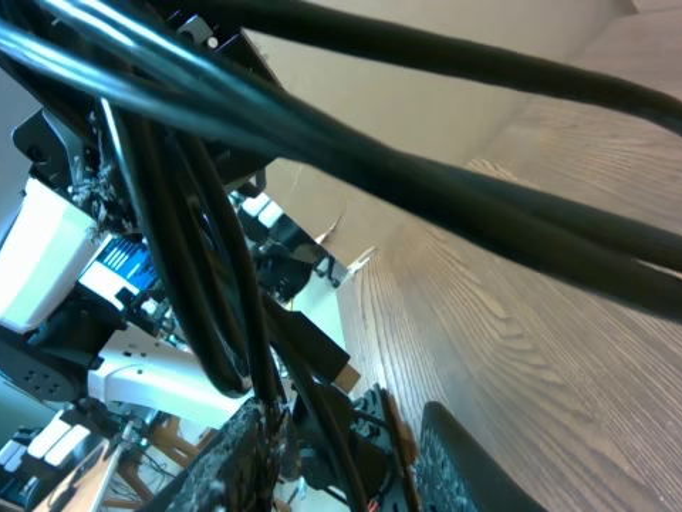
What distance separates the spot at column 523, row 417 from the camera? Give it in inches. That's 18.4 in.
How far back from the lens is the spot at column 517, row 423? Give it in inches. 18.3 in.
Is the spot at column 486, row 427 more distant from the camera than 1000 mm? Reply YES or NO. NO
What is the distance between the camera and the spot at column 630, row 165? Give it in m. It's roughly 0.586 m from the lens.
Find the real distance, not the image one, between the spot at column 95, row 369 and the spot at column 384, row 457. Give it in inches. Around 12.4 in.
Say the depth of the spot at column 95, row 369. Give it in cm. It's roughly 43.2 cm from the lens.
